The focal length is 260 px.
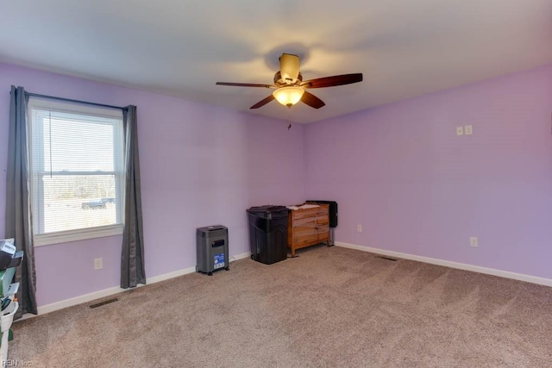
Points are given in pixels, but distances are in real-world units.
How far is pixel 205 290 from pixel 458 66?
361 centimetres

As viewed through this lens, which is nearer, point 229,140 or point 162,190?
point 162,190

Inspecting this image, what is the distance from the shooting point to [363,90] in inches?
131

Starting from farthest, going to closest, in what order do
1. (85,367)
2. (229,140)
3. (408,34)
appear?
(229,140), (408,34), (85,367)

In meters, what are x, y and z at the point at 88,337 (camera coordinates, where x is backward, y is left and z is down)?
(-2.10, 1.50, 1.23)

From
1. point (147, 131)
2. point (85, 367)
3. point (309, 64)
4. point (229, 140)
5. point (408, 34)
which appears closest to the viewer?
point (85, 367)

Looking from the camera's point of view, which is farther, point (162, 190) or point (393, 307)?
point (162, 190)

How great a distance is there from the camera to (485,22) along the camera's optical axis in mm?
1965

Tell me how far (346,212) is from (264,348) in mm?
3106

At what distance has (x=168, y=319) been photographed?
2.34 meters

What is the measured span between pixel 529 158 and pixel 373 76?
195cm

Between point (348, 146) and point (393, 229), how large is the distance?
5.08 ft

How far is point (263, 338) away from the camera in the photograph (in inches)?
80.0

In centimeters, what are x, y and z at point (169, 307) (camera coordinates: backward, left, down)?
(-256, 104, 121)

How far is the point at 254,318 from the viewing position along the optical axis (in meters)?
2.32

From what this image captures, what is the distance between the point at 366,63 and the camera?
8.44 ft

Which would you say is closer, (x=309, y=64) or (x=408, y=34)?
(x=408, y=34)

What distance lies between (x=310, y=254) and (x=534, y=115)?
10.7 ft

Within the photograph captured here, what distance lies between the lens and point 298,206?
4562mm

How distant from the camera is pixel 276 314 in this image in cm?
238

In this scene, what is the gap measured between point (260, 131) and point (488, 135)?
3.12m

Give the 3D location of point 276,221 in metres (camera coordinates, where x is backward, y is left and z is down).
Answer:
(-3.85, -0.01, 0.54)

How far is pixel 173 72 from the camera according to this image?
2.71 metres
